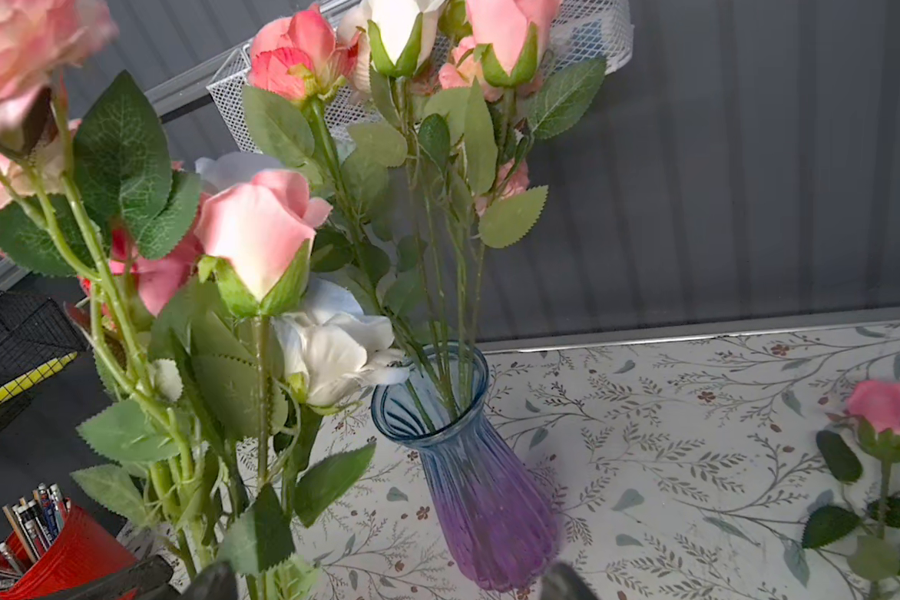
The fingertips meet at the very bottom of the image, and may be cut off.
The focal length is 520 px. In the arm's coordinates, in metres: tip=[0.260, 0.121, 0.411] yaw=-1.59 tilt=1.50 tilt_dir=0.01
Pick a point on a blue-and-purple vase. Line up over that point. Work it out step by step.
Blue-and-purple vase: at (482, 486)
Spot straight below the gripper: below the image
Gap right in the image ≈ -0.023 m
Gap up in the image ≈ 0.233 m
Image right, in the arm's axes = (cos(yaw), sin(yaw)) = (cos(-1.59), sin(-1.59)) = (-0.019, -1.000)
Image up, in the arm's axes = (-sin(yaw), cos(yaw)) = (1.000, -0.019)
Move = gap right × image right + gap up × image up = -0.023 × (-0.019, -1.000) + 0.233 × (1.000, -0.019) = (0.233, 0.019) m
New position = tip + move = (0.260, 0.121) + (0.233, 0.019) = (0.493, 0.140) m
Distance to move = √(0.233² + 0.019²) = 0.234 m
Already lined up (within 0.02 m)? 0.234 ≥ 0.02, so no
